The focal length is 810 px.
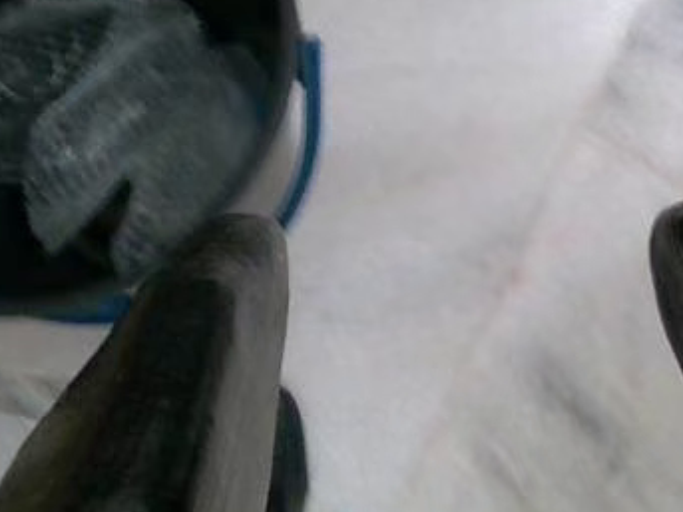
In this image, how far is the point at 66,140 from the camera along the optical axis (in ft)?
1.86

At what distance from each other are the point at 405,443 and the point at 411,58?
0.32m

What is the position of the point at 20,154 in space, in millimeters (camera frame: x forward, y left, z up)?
(575, 225, 72)

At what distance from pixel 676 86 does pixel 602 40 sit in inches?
2.96

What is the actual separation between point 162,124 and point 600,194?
1.192ft

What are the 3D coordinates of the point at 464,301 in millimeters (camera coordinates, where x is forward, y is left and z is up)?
(674, -103, -38)

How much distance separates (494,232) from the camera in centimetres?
67.6

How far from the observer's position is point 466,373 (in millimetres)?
670

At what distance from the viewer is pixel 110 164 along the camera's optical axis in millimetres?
577

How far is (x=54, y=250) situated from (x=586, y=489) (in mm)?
452

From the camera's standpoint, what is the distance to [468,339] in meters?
0.67

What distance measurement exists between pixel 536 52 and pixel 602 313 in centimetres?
23.0

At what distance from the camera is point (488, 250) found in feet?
2.21

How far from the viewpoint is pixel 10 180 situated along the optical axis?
0.58 metres

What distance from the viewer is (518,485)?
0.66 meters

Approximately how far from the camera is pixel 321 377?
0.68 meters

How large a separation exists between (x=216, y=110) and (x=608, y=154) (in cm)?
33.0

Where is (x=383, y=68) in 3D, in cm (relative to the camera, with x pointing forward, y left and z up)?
(68.6, -3.6, 16.1)
